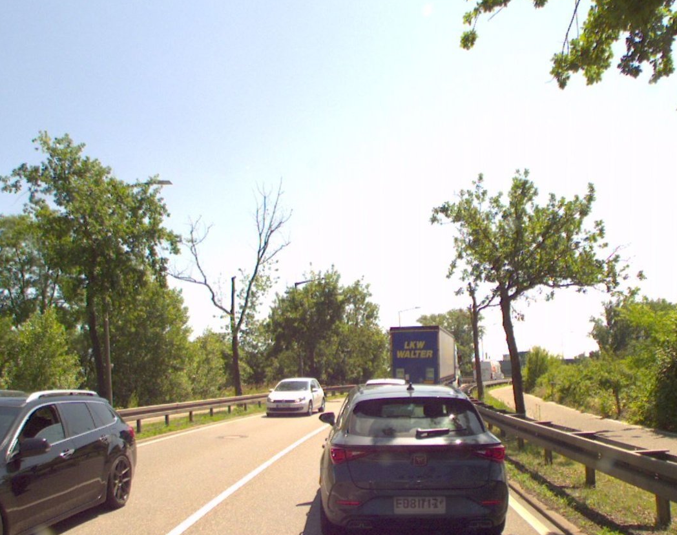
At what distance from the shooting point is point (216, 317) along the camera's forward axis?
27621mm

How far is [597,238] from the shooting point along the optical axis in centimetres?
1672

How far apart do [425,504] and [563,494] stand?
2703 millimetres

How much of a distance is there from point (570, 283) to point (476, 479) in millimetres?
12319

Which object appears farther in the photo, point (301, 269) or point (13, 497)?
point (301, 269)

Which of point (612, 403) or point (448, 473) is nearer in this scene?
point (448, 473)

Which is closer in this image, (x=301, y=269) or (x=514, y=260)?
(x=514, y=260)

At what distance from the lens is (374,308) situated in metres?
63.1

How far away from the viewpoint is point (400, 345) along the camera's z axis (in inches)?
1280

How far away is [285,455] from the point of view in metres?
11.8

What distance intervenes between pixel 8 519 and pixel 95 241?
12056 mm

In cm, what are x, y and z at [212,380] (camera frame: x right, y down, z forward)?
(-773, 684, 3747)

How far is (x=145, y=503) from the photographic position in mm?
7314

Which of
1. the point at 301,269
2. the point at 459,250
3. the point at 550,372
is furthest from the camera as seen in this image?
the point at 301,269

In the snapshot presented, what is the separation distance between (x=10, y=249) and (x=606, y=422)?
4026cm

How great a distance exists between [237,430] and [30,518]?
41.6 ft

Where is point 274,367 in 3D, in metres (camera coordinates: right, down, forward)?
(-5.86, 9.10, 55.99)

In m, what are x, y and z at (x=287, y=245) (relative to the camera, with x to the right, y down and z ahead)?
(-2.30, -0.86, 28.27)

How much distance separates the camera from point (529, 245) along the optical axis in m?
14.6

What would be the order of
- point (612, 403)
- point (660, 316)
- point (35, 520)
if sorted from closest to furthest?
point (35, 520) < point (612, 403) < point (660, 316)

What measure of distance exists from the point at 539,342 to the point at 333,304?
492 inches

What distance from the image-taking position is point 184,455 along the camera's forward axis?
11940mm

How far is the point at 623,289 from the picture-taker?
1607 centimetres
